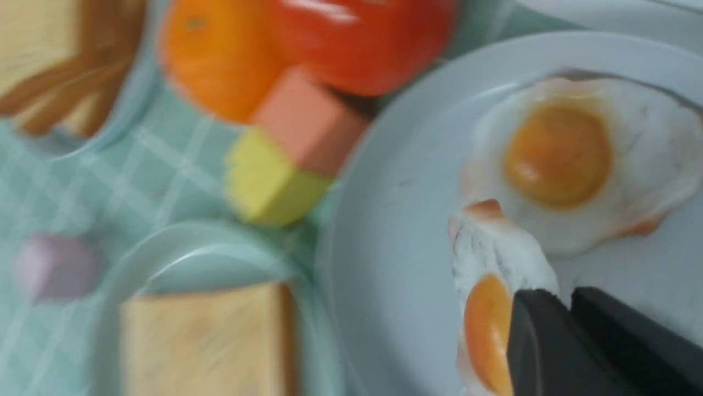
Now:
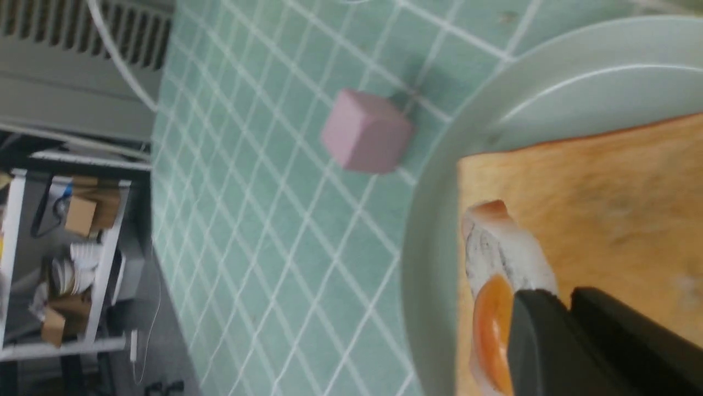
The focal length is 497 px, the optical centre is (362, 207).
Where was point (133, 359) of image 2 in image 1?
out of view
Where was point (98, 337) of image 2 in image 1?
out of view
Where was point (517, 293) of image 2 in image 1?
on the gripper
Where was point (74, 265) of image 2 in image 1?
out of view
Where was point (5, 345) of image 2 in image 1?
out of view
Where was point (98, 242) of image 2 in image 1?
out of view
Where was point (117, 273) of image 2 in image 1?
out of view
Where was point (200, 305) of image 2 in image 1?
out of view
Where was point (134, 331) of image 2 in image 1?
out of view
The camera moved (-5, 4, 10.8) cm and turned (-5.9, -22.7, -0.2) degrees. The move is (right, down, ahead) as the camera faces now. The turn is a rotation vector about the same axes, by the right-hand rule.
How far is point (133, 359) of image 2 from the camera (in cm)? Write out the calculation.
Match in image 1: out of view, so can't triangulate
Estimated depth ≈ 279.2 cm
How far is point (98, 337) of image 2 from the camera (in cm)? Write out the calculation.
Match in image 1: out of view, so can't triangulate
Estimated depth ≈ 300.9 cm
